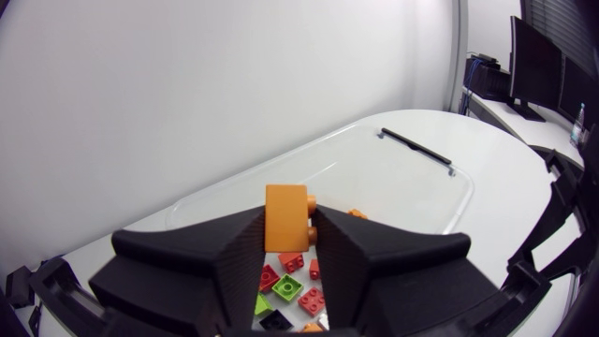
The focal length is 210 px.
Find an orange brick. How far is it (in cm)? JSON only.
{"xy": [286, 217], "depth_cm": 9.4}
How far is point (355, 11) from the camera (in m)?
0.51
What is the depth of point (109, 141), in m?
0.31
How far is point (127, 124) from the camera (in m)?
0.33
